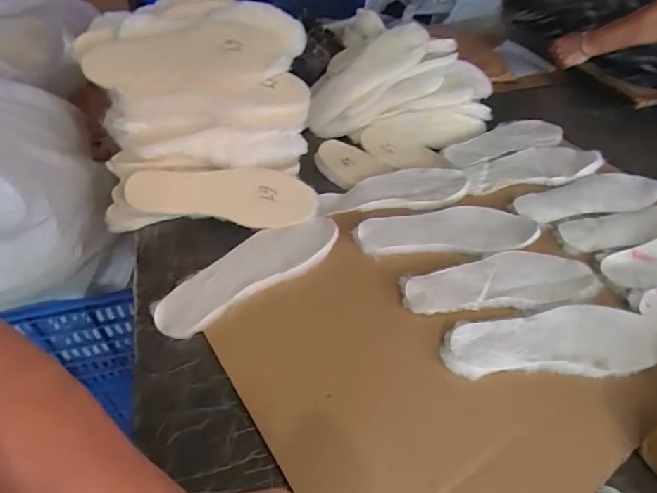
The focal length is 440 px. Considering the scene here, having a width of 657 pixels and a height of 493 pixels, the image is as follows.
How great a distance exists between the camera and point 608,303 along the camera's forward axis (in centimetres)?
57.8

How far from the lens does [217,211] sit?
70.5 centimetres

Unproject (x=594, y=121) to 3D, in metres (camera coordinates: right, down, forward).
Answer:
(0.616, -0.289, 0.978)

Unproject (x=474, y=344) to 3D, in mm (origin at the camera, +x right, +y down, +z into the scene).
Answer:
(184, 123, 544)

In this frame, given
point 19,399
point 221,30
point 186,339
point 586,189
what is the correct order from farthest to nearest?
point 586,189
point 221,30
point 186,339
point 19,399

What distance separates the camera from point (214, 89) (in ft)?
2.26

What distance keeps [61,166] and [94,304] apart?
10.14 inches

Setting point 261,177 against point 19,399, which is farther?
point 261,177

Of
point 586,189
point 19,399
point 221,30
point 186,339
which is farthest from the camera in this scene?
point 586,189

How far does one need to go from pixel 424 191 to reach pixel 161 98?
440 millimetres

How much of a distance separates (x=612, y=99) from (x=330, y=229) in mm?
801

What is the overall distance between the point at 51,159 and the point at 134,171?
18.5 centimetres

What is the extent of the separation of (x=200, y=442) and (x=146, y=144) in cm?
44.6

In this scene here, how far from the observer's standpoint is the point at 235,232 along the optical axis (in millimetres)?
705

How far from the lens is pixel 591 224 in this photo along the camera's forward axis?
68.9 centimetres

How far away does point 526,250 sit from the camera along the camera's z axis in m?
0.65

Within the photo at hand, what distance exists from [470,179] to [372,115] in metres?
0.25

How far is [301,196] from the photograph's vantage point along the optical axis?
2.295 ft

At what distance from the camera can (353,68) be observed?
34.38 inches

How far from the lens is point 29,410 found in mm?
292

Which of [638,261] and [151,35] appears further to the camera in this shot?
[151,35]

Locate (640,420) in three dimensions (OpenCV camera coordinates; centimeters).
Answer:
(36.2, 20.1, 48.6)
